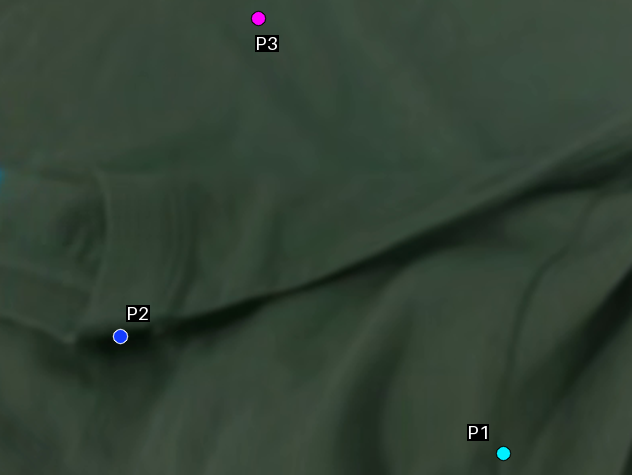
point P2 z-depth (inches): 12.1
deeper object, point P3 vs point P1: point P3
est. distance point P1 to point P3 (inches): 8.6
